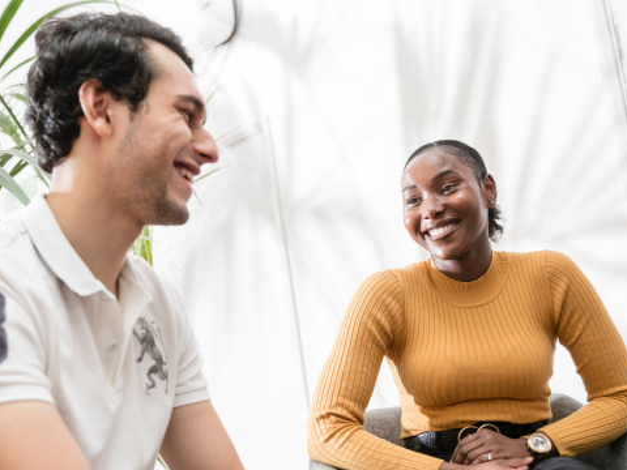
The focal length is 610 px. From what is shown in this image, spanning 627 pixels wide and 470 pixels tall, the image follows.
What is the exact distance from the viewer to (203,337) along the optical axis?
10.1 ft

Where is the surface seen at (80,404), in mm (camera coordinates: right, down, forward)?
(-311, 225, 816)

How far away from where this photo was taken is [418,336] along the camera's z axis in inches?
60.9

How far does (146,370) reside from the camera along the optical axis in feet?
3.15

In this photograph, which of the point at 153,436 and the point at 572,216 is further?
the point at 572,216

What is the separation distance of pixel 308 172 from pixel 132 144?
1.71 meters

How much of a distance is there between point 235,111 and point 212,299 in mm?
930

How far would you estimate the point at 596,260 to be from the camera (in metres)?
1.81

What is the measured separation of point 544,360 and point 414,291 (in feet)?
1.16

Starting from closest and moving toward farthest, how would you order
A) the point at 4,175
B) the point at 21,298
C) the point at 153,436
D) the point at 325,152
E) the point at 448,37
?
the point at 21,298 < the point at 153,436 < the point at 4,175 < the point at 448,37 < the point at 325,152

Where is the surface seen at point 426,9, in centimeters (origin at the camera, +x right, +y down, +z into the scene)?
(41, -81, 222)

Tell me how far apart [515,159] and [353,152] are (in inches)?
26.8

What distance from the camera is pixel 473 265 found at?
1648mm

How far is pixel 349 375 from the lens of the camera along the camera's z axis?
146 centimetres

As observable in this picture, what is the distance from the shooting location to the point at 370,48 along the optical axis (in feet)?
7.85

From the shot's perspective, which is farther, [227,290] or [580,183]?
[227,290]

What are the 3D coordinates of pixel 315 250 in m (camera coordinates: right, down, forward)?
(0.01, 0.06, 2.58)

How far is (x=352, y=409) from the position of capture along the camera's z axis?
1449 mm

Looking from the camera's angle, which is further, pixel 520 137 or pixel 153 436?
pixel 520 137

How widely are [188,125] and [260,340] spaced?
6.24ft

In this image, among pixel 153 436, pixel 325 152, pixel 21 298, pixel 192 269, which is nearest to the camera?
pixel 21 298

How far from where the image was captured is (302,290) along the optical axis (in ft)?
8.59

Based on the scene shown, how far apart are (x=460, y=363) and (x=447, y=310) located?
0.54 feet
